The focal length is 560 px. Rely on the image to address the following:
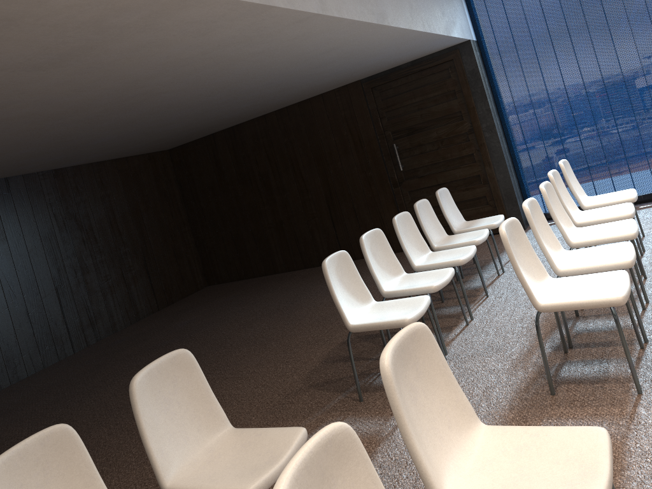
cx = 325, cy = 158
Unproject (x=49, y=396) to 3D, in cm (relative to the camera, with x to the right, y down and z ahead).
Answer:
(-282, 242, 568)

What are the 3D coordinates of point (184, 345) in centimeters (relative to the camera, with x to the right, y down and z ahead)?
(-155, 206, 613)

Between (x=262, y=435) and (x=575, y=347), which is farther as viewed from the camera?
(x=575, y=347)

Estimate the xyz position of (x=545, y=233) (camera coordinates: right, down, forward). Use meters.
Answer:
(1.48, 0.51, 3.75)

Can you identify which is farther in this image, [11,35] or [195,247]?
[195,247]

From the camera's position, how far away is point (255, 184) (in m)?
8.85

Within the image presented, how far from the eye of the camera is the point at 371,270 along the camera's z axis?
4.13 m

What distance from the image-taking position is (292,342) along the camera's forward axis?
513 centimetres

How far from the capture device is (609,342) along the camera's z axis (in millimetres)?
3333

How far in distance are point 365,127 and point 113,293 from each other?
4.35 metres

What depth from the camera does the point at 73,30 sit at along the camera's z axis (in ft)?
8.80

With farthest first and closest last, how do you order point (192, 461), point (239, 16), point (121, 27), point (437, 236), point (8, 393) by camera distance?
point (8, 393)
point (437, 236)
point (239, 16)
point (121, 27)
point (192, 461)

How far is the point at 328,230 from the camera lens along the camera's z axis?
8.30m

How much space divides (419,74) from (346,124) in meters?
1.27

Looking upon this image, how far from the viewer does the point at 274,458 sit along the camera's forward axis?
2177 mm

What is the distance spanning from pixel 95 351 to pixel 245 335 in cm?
255

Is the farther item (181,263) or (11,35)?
(181,263)

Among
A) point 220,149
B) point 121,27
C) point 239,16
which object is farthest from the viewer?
point 220,149

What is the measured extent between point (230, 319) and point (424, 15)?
163 inches

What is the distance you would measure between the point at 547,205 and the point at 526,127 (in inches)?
124

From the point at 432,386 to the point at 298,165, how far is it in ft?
21.5

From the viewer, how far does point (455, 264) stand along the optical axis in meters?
4.41

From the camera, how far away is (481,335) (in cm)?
401
